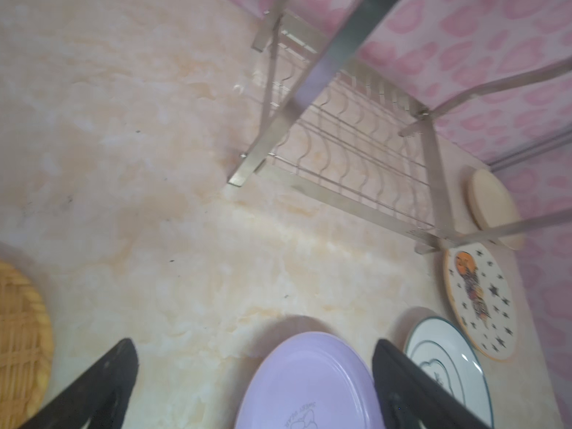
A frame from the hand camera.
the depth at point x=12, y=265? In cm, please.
18.3 centimeters
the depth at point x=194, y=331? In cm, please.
24.9 centimeters
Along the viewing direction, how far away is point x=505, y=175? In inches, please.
33.2 inches
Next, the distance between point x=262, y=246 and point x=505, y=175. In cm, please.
87.4 centimeters
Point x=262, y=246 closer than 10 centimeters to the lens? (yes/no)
no
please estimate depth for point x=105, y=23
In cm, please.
29.7 centimeters
